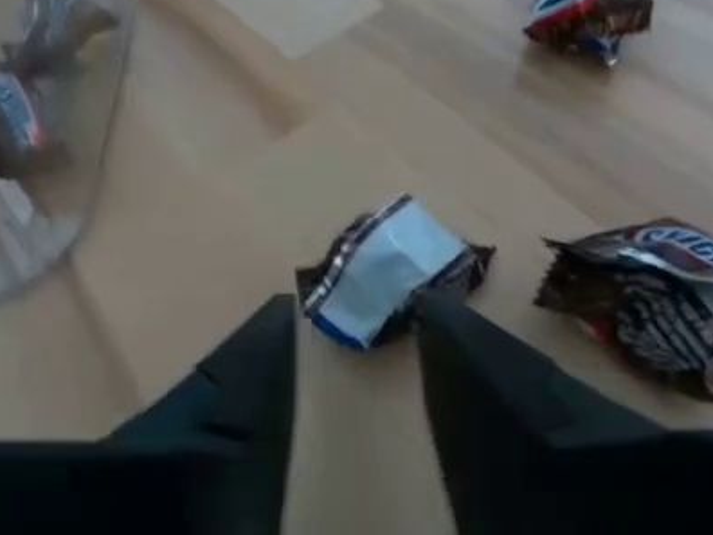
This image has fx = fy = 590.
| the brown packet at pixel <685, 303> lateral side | Right |
